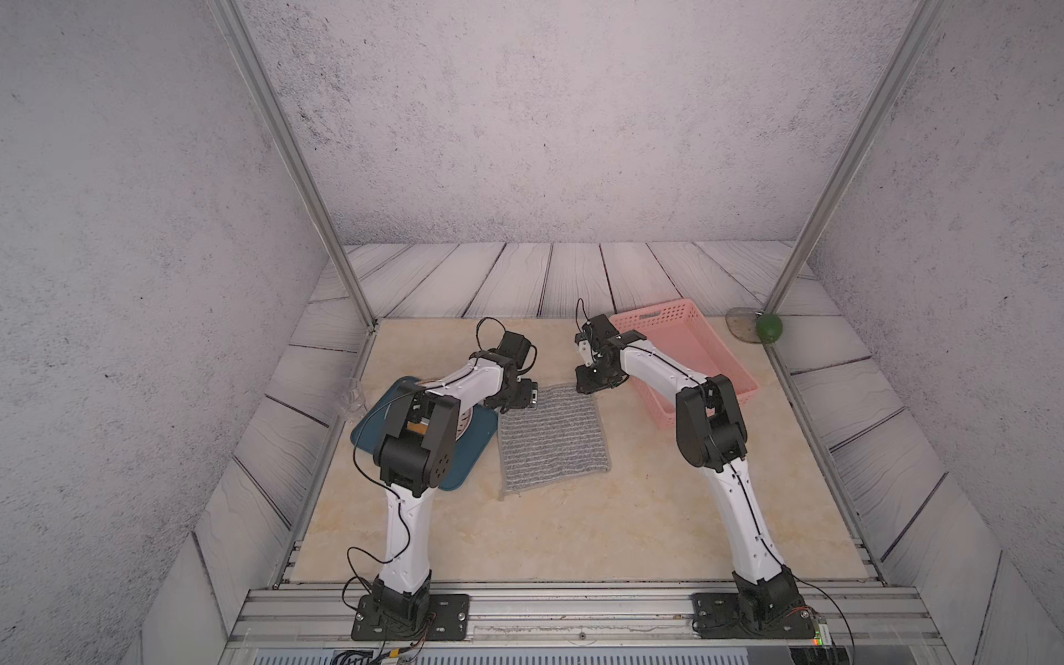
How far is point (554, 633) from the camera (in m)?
0.734
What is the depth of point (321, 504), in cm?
89.3
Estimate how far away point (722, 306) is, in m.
1.247
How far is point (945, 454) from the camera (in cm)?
71.6
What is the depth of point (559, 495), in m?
0.899
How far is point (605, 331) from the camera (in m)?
0.890
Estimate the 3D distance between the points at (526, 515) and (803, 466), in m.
0.634
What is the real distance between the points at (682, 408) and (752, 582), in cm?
29.5
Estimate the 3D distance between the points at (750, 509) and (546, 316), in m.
0.778
